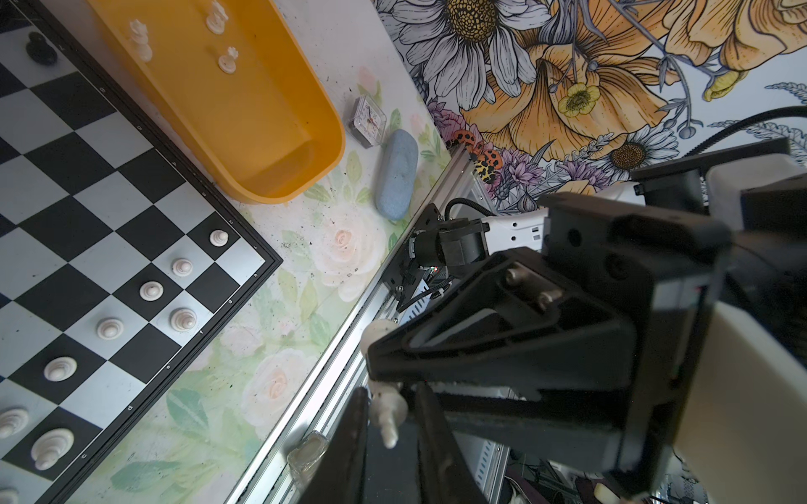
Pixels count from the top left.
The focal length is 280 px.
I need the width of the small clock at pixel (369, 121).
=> 6.0 cm
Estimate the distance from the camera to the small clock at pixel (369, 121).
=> 45.7 cm
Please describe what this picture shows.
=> A black robot gripper holds a small white piece near a table with a checkered board, white chess pieces, an orange-yellow tray and a floral cover, with a large flower-patterned print behind.
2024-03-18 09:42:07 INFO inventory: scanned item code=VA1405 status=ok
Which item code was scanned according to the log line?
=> VA1405
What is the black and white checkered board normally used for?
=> It is normally used for playing board games such as chess.
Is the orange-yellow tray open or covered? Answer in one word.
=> Open
